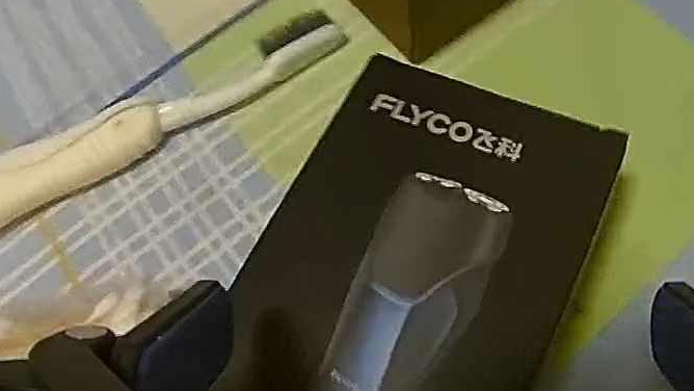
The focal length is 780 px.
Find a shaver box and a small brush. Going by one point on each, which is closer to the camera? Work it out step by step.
Shaver box: pixel (400, 296), depth ~ 18.5 cm
Small brush: pixel (14, 184), depth ~ 24.2 cm
Compare the depths: 18.5 < 24.2
Closer to the camera: shaver box
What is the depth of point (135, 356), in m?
0.102
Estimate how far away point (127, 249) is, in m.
0.241
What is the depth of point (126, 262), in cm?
23.9
